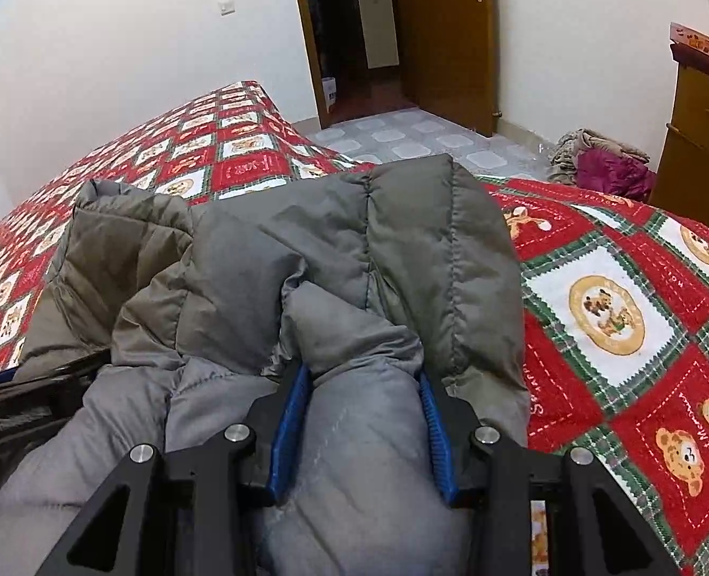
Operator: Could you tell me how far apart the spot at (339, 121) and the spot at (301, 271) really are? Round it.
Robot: ~242 centimetres.
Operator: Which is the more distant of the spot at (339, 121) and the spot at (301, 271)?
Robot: The spot at (339, 121).
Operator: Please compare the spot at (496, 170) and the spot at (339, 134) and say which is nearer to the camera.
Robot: The spot at (496, 170).
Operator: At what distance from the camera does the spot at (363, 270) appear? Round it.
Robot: ~13 centimetres.
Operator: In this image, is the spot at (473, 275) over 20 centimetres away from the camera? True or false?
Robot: False.
